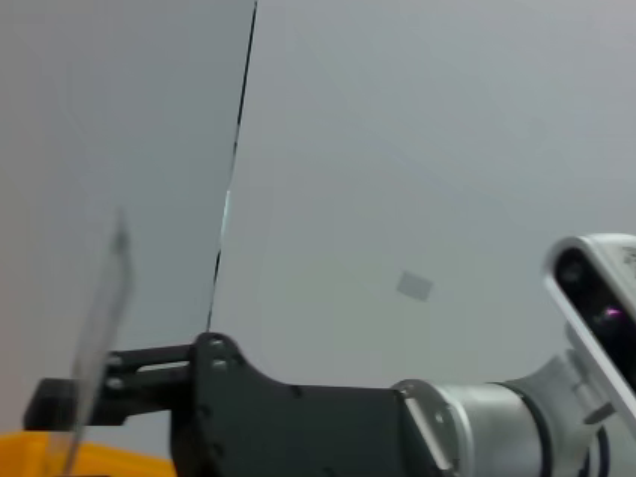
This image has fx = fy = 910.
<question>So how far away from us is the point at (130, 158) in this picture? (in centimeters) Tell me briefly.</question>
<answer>Roughly 73.5 cm.</answer>
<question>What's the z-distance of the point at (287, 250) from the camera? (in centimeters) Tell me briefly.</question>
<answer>Close to 87.4 cm.</answer>
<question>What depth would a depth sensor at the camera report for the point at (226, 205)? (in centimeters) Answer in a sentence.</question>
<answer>I'd say 89.6 cm.</answer>
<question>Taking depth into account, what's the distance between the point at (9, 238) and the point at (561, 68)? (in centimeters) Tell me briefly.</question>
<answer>Somewhere around 49.5 cm.</answer>
